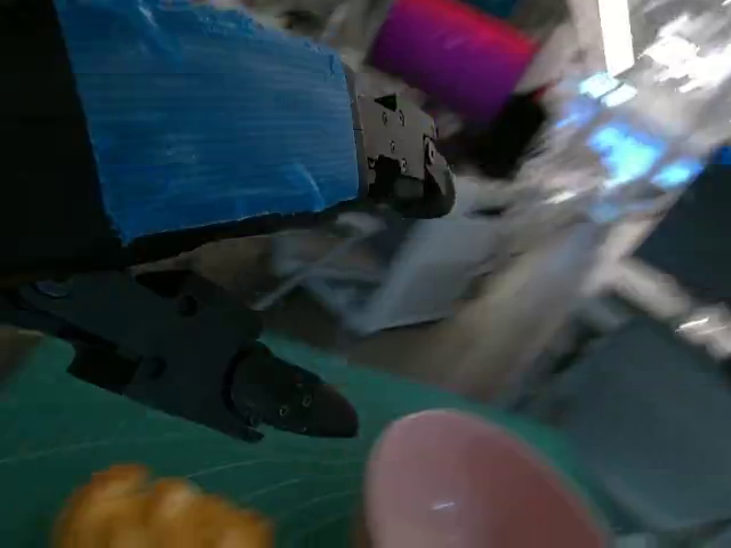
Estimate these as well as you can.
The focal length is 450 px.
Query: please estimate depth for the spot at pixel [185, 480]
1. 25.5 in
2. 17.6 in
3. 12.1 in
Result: 3
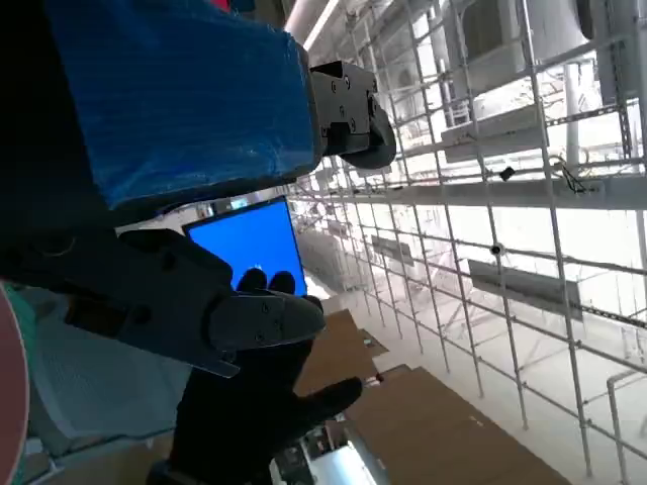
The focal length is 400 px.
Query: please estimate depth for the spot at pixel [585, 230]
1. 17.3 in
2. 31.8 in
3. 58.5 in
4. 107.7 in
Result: 4
